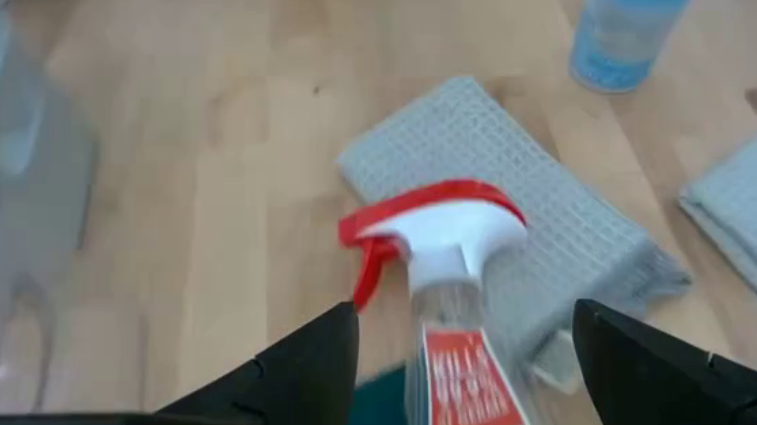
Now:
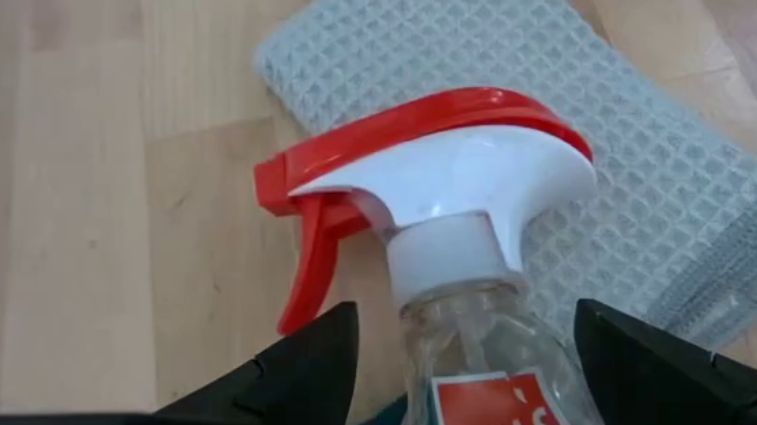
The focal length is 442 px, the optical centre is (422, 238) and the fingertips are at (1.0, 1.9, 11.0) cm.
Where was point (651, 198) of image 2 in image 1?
[569, 248]
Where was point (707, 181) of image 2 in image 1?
[603, 239]
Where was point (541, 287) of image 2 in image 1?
[496, 294]
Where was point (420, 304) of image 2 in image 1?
[423, 296]
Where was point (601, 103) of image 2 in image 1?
[543, 191]
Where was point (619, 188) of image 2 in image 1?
[550, 241]
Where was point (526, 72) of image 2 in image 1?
[499, 171]
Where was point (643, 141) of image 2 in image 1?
[566, 214]
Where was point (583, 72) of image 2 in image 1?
[534, 172]
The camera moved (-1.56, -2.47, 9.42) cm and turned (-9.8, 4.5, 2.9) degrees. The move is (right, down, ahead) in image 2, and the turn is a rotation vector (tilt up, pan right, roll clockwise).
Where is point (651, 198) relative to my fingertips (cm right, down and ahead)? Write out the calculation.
In image 1: (569, 248)
Lens distortion: small
Without the rotation = (569, 248) rotated by (9.8, -4.5, -2.9) degrees = (531, 166)
Shift in x = 531 - 651 = -120 px
Pixels from centre = 531 - 422 = 109 px
Depth = (focal length * move right - pixels from centre * move ahead) / shift = (442 * (-1.56) - 109 * 9.42) / (-120) = (-689.52 - 1026.78) / (-120) = -1716.3 / (-120) = 14.3 cm
Right of the camera = (x - centre x) * depth / focal length = (651 - 422) * 14.3 / 442 = 7.4 cm
Down from the camera = (y - centre y) * depth / focal length = (198 - 238) * 14.3 / 442 = -1.3 cm
Offset = (right, down, depth) - fingertips = (7.4, -1.3, 14.3) - (1.0, 1.9, 11.0) = (6.4, -3.2, 3.3) cm
Between the fingers? no
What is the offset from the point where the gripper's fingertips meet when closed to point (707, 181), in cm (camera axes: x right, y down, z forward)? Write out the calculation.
In image 1: (603, 239)
Lens distortion: small
Without the rotation = (603, 239) rotated by (9.8, -4.5, -2.9) degrees = (564, 155)
Shift in x = 564 - 707 = -143 px
Pixels from centre = 564 - 422 = 142 px
Depth = (focal length * move right - pixels from centre * move ahead) / shift = (442 * (-1.56) - 142 * 9.42) / (-143) = (-689.52 - 1337.64) / (-143) = -2027.16 / (-143) = 14.2 cm
Right of the camera ≈ 9.3 cm
Down from the camera ≈ -1.9 cm
Offset = (right, down, depth) - fingertips = (9.3, -1.9, 14.2) - (1.0, 1.9, 11.0) = (8.3, -3.8, 3.2) cm
Between the fingers? no
